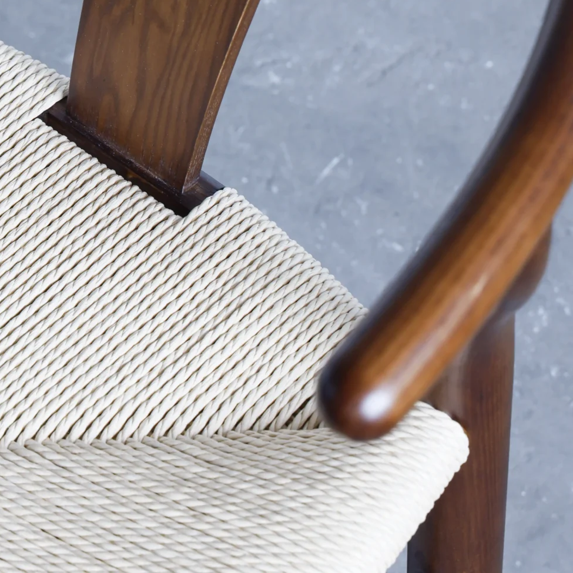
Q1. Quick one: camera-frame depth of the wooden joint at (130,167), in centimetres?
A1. ~109.1 cm

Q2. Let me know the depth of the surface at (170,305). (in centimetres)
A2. ~103.1 cm

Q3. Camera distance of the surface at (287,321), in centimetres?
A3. ~101.9 cm

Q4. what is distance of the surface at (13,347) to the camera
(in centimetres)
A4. ~102.7 cm

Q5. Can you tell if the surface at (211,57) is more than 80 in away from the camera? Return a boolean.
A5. false

